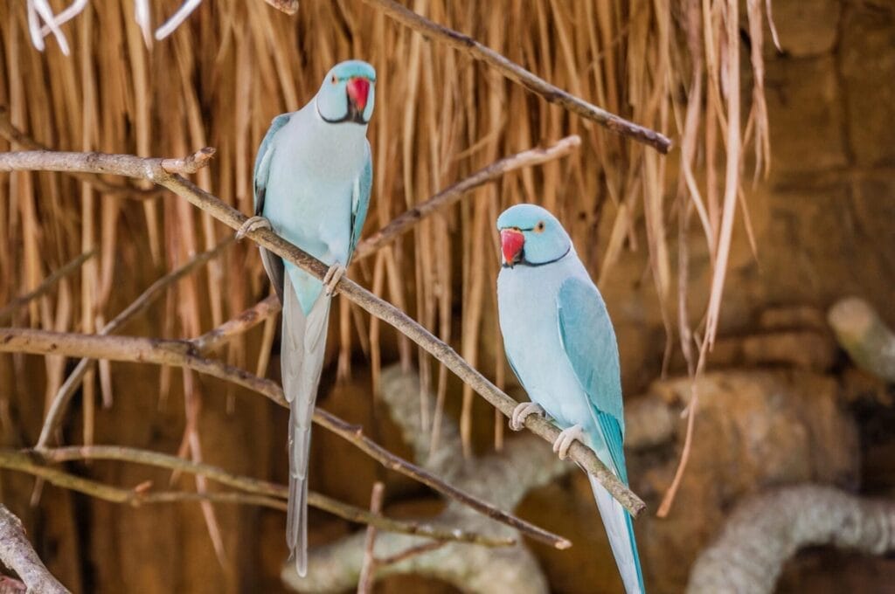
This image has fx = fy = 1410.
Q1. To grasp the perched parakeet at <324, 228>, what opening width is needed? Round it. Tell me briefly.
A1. About 0.09 metres across.

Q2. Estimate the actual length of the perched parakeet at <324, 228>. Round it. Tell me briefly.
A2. Maybe 0.38 metres.

